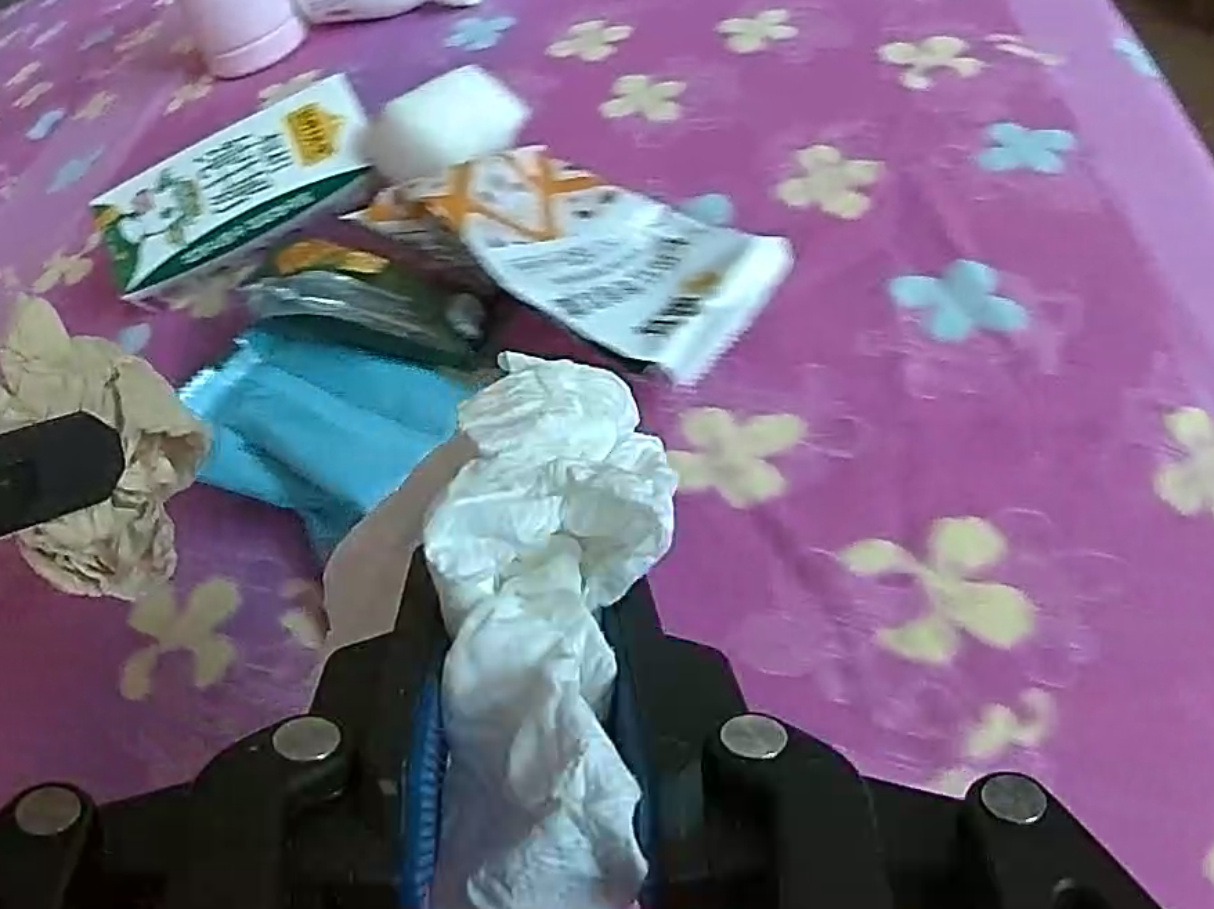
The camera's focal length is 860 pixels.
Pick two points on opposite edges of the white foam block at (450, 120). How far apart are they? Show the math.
True size ≈ 6.4 cm
Edges: (366, 154), (516, 94)
Apparent size = √((516 − 366)² + (154 − 94)²) = 162 px
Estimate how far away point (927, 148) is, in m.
0.29
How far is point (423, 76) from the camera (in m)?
0.42
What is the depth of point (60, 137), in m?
0.53
